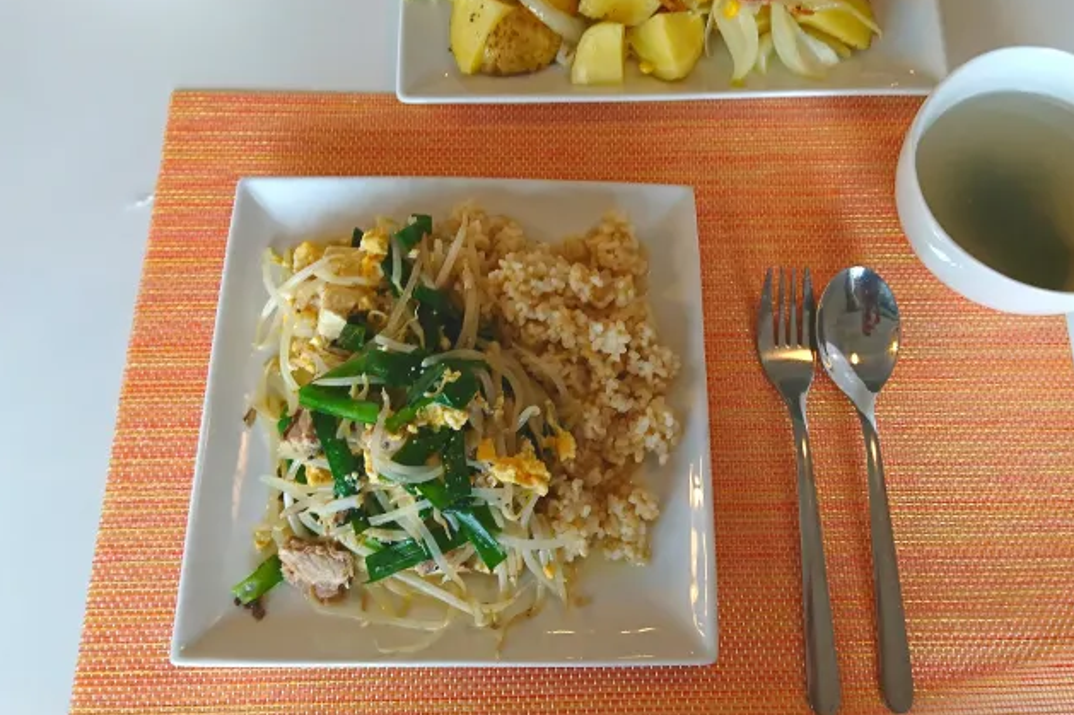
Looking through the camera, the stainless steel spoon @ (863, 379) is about 46.0cm away.
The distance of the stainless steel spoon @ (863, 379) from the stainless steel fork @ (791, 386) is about 3.2cm.
